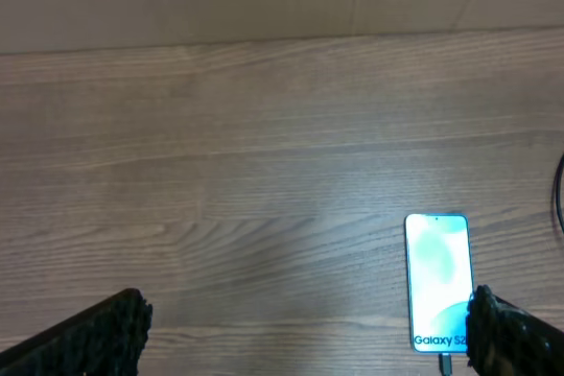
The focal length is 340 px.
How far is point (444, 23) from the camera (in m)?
0.47
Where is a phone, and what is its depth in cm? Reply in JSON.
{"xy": [438, 231], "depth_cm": 41.1}
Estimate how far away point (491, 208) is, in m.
0.43
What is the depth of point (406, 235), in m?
0.41
